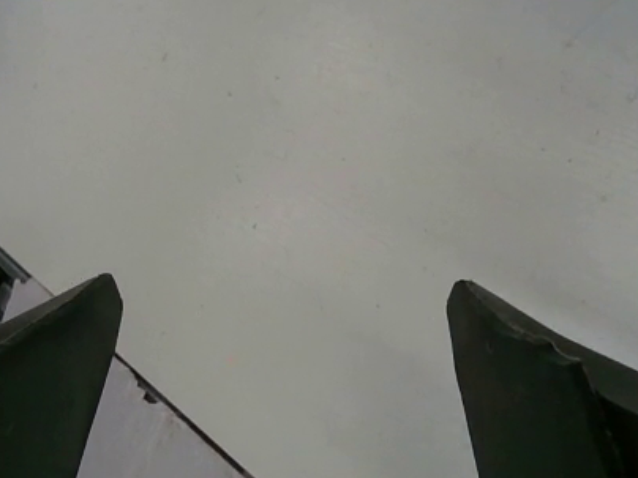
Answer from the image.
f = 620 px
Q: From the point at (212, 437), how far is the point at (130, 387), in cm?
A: around 7.6 centimetres
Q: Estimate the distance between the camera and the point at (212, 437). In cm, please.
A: around 39.7 centimetres
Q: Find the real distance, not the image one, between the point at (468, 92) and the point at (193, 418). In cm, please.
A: around 26.5 centimetres
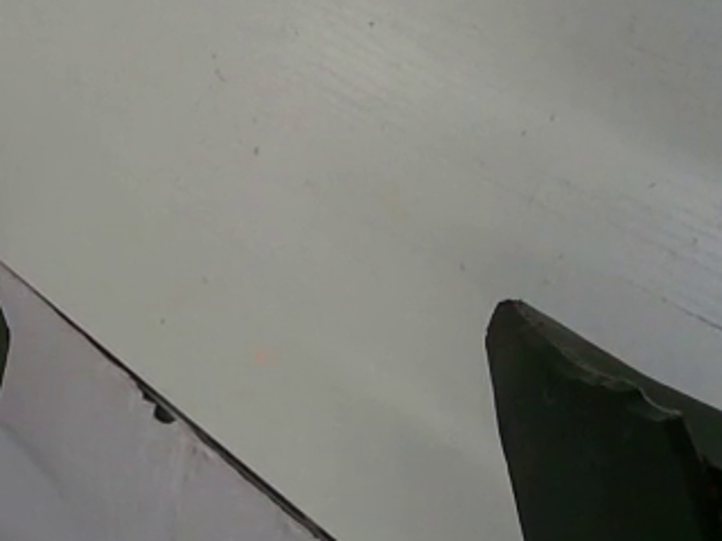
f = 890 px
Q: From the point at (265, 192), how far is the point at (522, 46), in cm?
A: around 12.0 centimetres
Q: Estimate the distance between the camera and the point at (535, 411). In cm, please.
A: around 13.0 centimetres
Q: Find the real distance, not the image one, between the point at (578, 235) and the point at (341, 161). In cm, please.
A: around 8.9 centimetres
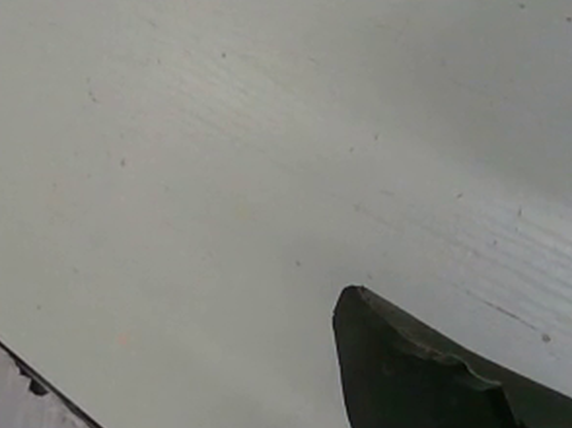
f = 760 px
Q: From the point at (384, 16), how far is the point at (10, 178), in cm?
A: around 21.3 centimetres
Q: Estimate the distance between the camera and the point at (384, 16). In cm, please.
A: around 26.7 centimetres
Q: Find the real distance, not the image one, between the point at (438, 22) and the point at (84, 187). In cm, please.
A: around 17.9 centimetres
